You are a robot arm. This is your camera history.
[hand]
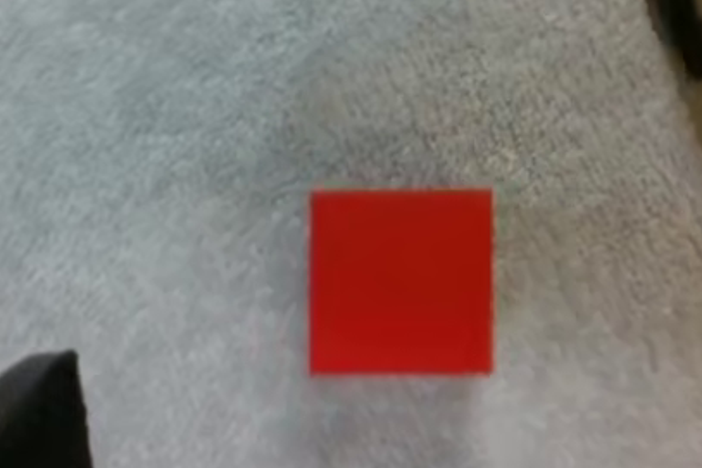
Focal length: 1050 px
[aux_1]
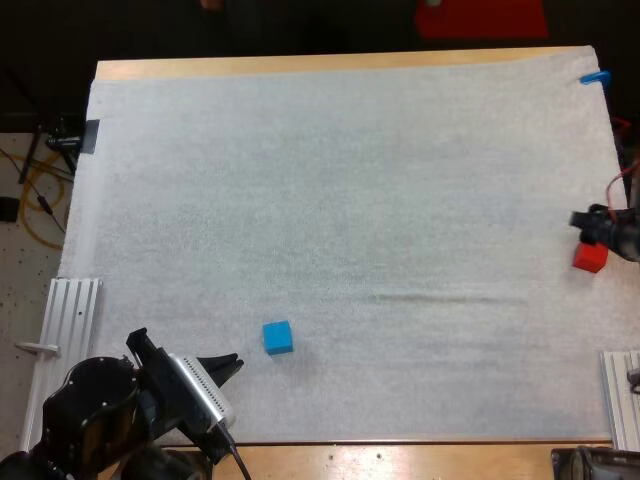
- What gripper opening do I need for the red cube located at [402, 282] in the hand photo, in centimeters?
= 3.9
